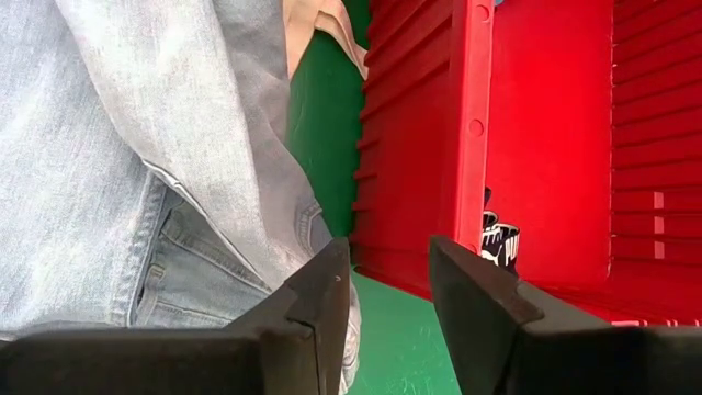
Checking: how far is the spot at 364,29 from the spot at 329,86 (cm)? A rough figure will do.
7 cm.
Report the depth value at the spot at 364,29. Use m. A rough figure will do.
0.38 m.
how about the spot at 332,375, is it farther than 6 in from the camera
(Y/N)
N.
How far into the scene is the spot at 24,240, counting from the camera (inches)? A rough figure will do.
9 in.
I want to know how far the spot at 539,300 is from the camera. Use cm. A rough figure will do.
7 cm.
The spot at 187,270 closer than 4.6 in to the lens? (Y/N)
N.
